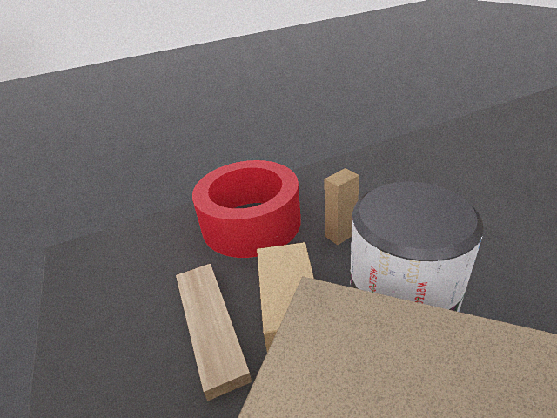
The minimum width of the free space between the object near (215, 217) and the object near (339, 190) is 1.2 inches.
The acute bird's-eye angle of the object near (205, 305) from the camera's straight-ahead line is 18°.
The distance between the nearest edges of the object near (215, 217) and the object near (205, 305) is 1.0 inches.
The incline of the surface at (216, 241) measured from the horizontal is 90°.
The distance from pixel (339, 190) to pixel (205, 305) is 5.9 inches.
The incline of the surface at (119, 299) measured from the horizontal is 0°.
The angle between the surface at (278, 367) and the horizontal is 0°.
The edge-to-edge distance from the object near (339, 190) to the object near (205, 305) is 4.6 inches.
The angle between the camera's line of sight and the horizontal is 36°.
